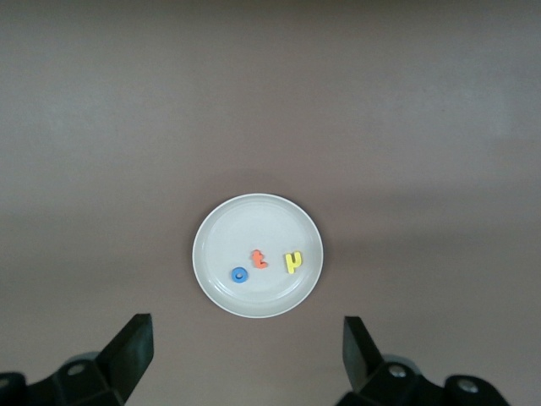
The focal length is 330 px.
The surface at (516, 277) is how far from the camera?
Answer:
546 mm
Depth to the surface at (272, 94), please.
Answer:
480 mm
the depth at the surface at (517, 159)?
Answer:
512 mm
